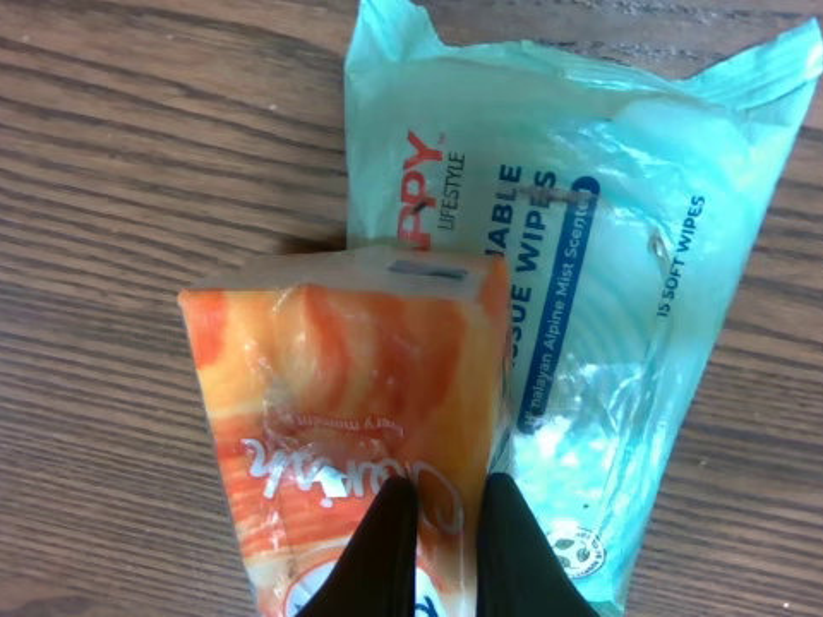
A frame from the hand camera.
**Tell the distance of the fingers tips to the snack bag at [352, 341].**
3.3 cm.

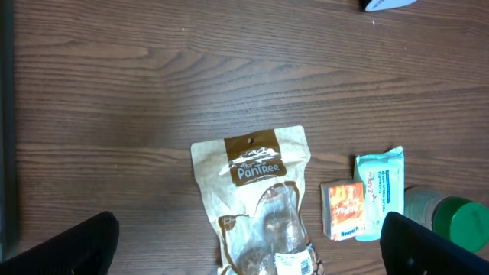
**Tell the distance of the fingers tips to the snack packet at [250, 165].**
21.5 cm.

